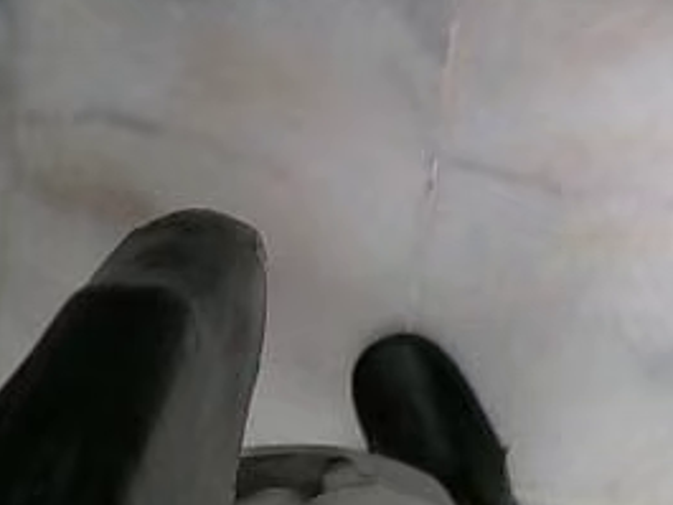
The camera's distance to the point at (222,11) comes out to 637 millimeters.
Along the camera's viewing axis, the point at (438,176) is 626 millimeters out.
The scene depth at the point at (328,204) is 648 millimeters.
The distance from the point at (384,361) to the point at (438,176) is 116 millimeters.
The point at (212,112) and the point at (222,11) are 64 millimeters apart.
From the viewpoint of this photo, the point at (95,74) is 668 millimeters away.
